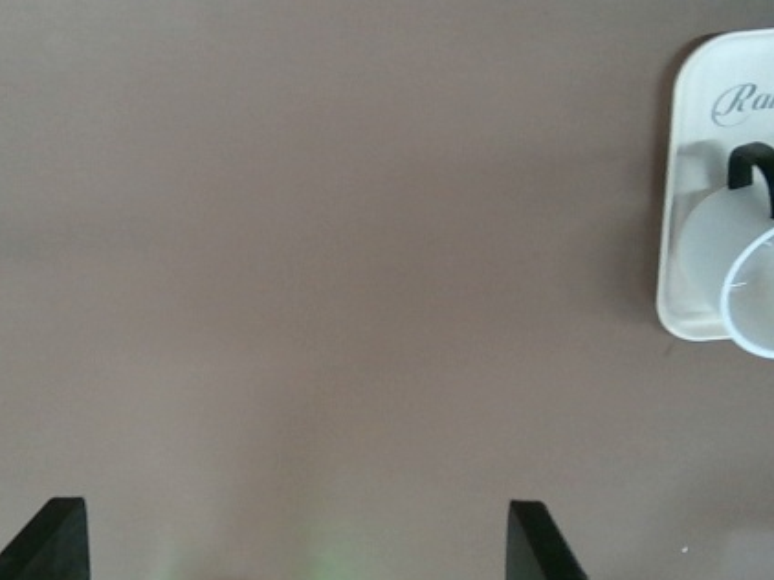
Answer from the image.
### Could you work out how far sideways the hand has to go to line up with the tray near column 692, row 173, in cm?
Right: 25.0 cm

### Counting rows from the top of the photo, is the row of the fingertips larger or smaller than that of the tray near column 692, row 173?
Larger

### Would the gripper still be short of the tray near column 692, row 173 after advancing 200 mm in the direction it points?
Yes

